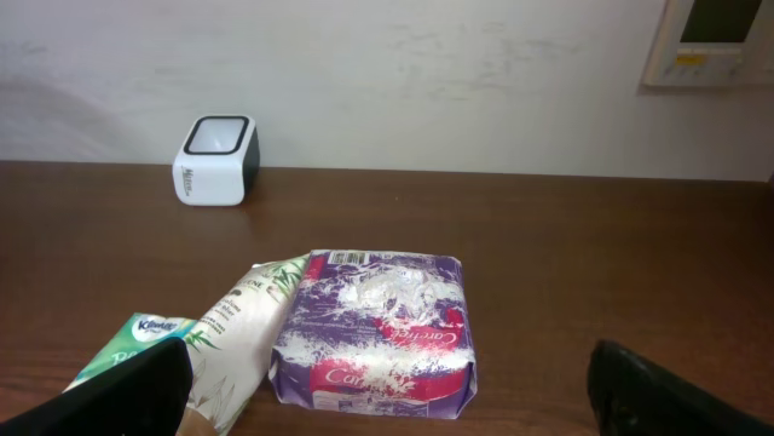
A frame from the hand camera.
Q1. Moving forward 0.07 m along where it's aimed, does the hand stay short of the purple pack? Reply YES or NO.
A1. YES.

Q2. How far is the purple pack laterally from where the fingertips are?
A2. 0.006 m to the left.

